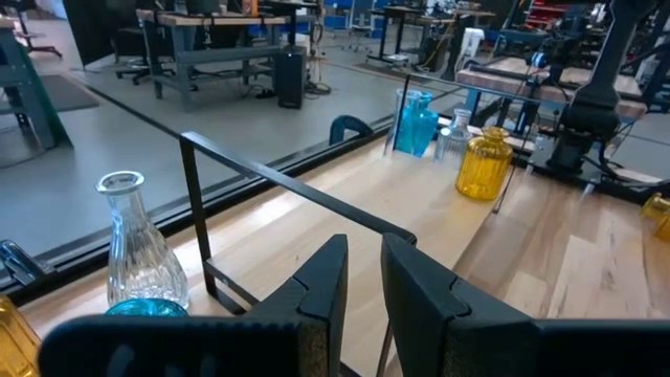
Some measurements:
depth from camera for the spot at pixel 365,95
451cm

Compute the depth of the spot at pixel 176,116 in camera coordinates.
327cm

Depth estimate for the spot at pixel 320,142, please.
303cm

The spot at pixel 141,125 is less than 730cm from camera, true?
Yes

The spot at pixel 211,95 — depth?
392cm

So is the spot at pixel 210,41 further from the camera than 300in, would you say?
No

